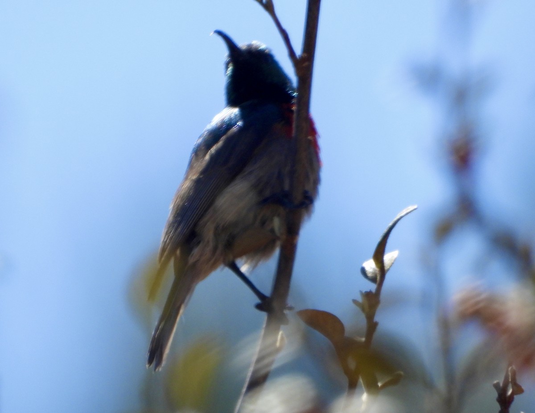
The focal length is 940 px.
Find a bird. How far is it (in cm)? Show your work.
Pixel: (235, 185)
Edge pixels: (158, 370), (278, 64)
Apparent span = sqrt((278 - 158)**2 + (370 - 64)**2) = 329 px
Actual span ~ 10.5 cm
Depth = focal length * actual span / apparent span = 940 * 10.5 / 329 = 30.0 cm
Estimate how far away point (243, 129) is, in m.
0.314
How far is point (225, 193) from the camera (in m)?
0.298
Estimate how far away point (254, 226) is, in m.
0.295
